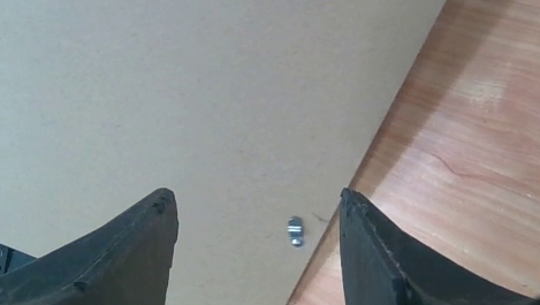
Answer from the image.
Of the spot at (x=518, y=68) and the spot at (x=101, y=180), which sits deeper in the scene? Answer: The spot at (x=101, y=180).
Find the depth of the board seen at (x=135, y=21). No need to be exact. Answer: ~26 centimetres.
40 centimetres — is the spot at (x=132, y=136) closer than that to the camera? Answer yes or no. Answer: Yes.
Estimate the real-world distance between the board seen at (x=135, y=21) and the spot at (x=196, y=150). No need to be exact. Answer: ~8 centimetres.
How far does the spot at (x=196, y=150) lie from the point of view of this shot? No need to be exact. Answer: ~29 centimetres.
